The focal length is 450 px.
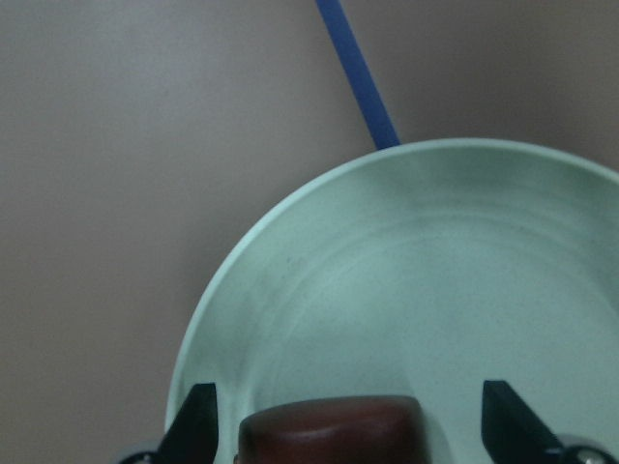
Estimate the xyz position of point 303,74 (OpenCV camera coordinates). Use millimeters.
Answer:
(-5, -71, 202)

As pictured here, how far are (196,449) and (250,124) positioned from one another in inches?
5.24

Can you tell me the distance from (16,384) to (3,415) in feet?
0.044

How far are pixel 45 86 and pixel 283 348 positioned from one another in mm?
173

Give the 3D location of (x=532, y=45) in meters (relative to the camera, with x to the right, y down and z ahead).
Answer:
(0.094, -0.080, 0.192)

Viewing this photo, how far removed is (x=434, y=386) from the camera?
16.5cm

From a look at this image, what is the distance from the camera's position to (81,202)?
20.2cm

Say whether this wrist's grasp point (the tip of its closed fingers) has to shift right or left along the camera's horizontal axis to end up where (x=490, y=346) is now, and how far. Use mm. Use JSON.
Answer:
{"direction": "right", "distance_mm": 54}

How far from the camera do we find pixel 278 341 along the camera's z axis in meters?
0.169

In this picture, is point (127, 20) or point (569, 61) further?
point (127, 20)

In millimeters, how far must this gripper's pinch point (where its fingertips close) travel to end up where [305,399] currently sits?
17

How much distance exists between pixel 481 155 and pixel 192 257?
121mm

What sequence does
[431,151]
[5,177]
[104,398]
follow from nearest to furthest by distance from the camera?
1. [431,151]
2. [104,398]
3. [5,177]

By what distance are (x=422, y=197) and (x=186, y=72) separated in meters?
0.125

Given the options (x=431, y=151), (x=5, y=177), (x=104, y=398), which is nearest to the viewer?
(x=431, y=151)

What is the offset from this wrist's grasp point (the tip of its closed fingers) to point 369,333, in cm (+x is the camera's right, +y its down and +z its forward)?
(1.0, -1.9, 1.0)

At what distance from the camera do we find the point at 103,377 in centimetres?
18.4

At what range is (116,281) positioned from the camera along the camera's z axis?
19.2cm

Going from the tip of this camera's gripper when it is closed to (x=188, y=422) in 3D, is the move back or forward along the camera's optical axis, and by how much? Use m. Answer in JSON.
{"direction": "back", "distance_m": 0.039}

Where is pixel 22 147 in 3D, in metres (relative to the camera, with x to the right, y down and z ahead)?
(-0.138, -0.040, 0.212)

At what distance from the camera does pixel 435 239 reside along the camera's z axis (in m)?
0.173

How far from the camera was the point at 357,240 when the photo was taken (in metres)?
0.172

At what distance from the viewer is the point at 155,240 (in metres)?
0.194

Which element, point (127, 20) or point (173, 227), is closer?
point (173, 227)

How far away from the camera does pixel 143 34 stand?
217mm

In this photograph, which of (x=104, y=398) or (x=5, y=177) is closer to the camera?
(x=104, y=398)

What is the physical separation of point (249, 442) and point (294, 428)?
1.7cm
